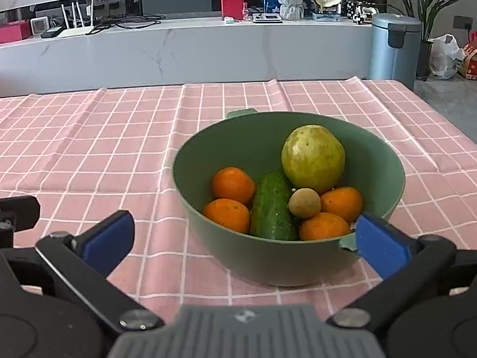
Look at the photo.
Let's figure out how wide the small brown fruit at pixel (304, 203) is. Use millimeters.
around 28 mm

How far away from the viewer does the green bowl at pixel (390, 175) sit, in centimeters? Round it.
around 30 cm

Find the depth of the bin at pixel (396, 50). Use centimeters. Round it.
around 149 cm

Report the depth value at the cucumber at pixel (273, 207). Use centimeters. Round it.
around 30 cm

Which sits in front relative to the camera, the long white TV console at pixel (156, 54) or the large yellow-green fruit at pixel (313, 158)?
the large yellow-green fruit

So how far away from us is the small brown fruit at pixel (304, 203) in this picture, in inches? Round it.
around 12 in

